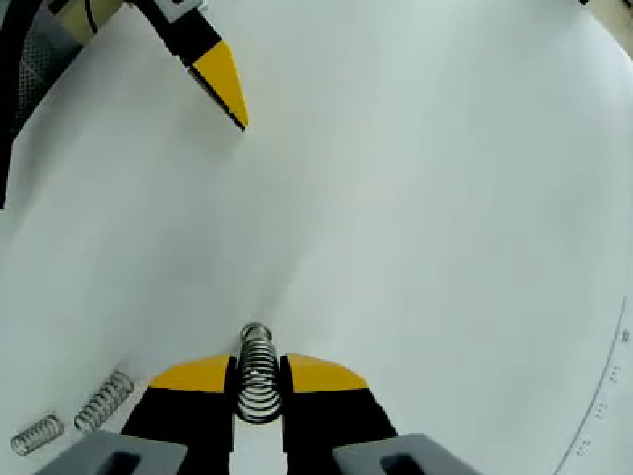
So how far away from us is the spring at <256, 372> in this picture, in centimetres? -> 11.0 cm
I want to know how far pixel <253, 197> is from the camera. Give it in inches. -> 7.8 in
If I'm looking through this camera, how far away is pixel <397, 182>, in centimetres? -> 21.6 cm
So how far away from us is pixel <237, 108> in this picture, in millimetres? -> 171 mm
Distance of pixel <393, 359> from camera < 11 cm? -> No
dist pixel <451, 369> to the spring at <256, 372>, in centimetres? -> 15.7 cm
